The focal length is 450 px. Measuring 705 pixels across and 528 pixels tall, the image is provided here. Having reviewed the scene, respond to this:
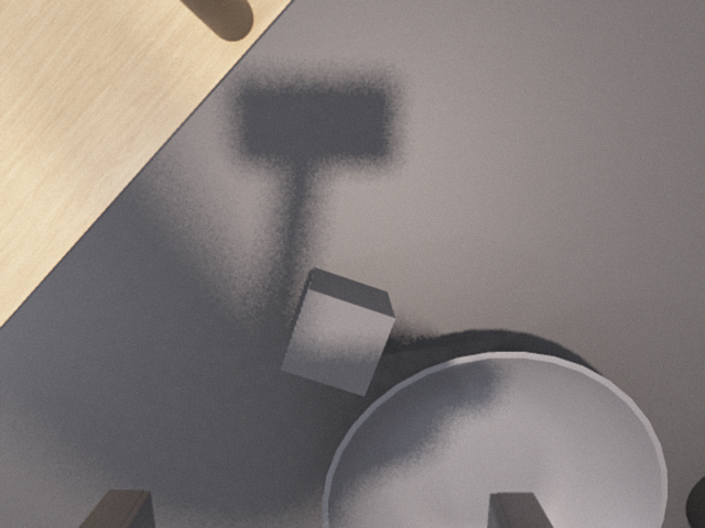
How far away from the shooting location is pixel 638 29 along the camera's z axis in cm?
21.3

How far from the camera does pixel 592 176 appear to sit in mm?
228

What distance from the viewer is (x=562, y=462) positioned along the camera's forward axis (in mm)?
261

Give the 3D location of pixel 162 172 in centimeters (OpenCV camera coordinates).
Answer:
(-9.6, -4.6, 22.6)

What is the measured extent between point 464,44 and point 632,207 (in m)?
0.12

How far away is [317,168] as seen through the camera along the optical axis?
226 mm

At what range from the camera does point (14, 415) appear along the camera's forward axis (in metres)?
0.26

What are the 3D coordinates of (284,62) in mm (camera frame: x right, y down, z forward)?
(-32, -97, 214)

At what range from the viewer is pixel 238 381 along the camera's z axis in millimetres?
252

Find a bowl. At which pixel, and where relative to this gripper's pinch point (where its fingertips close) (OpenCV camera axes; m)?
(498,447), offset (0.093, 0.042, 0.146)

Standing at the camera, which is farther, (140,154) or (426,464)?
(140,154)

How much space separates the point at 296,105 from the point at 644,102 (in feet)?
0.56

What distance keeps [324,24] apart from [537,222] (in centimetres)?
14.4

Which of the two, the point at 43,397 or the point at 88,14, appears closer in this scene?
the point at 43,397

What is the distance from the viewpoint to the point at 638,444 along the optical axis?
0.752 ft

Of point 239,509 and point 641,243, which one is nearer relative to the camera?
point 641,243

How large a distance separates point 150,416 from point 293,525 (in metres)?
0.11

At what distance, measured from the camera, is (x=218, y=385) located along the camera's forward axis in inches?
9.96

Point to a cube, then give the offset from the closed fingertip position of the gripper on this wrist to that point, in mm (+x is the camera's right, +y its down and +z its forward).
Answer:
[339,332], offset (2, -34, 89)
